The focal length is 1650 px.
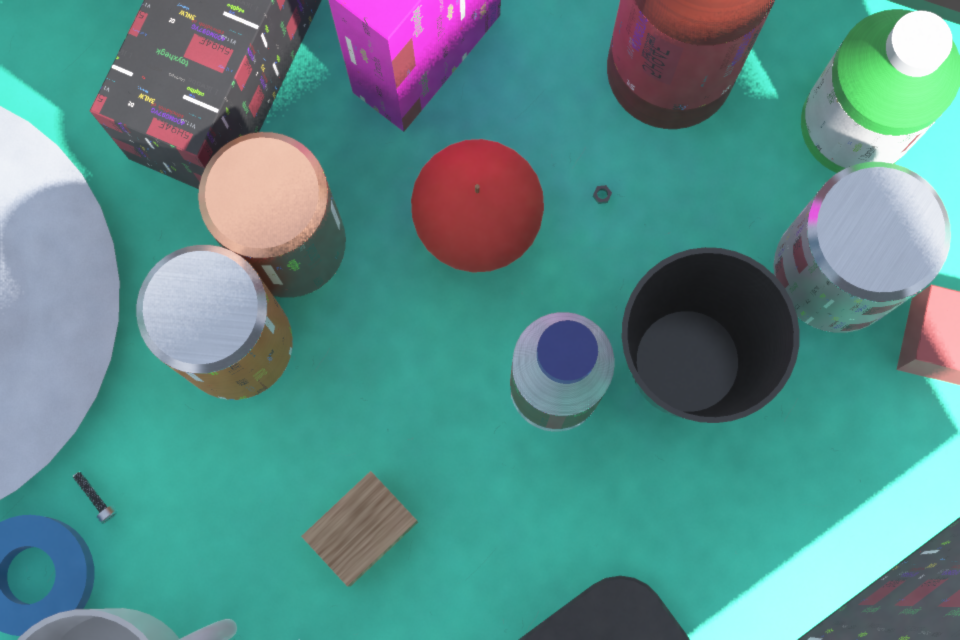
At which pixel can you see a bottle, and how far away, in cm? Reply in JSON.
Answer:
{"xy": [881, 89], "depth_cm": 85.1}

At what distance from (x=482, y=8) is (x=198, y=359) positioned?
0.26 metres

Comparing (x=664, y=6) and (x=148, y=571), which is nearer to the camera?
(x=664, y=6)

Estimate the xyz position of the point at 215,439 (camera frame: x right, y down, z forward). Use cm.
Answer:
(-15.1, 6.8, 94.2)

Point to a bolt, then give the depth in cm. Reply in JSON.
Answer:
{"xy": [95, 499], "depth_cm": 92.8}

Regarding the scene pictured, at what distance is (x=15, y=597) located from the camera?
3.037ft

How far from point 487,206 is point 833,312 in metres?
0.20

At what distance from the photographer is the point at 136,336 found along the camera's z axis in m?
0.95

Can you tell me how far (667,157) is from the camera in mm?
968

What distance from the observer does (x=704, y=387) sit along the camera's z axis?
0.94 metres

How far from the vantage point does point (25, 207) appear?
0.95 metres

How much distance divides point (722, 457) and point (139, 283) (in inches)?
13.78

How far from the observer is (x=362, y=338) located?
37.45 inches

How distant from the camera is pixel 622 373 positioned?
94.7cm

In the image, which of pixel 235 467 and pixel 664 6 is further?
pixel 235 467

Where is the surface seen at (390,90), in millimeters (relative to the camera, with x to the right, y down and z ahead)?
(-49, -125, 901)

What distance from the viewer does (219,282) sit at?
0.83 metres

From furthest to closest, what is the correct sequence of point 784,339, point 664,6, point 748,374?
point 748,374 → point 784,339 → point 664,6

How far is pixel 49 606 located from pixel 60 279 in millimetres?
185
